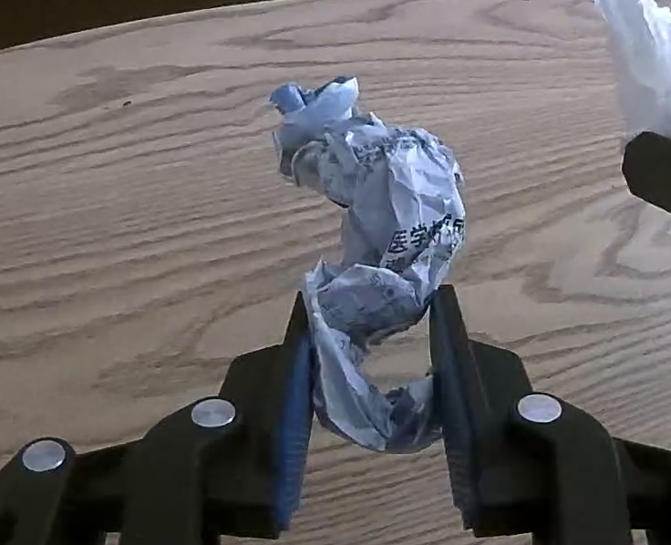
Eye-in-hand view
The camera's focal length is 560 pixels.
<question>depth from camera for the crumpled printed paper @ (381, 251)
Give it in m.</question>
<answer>Roughly 0.125 metres</answer>
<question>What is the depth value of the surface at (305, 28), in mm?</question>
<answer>Roughly 290 millimetres</answer>
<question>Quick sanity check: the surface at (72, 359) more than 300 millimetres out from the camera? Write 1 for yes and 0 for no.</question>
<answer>0</answer>
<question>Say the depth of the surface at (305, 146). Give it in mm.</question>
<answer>Roughly 141 millimetres</answer>
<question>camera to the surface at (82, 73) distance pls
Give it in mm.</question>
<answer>Roughly 264 millimetres</answer>
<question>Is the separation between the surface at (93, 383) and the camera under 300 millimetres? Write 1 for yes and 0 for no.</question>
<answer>1</answer>
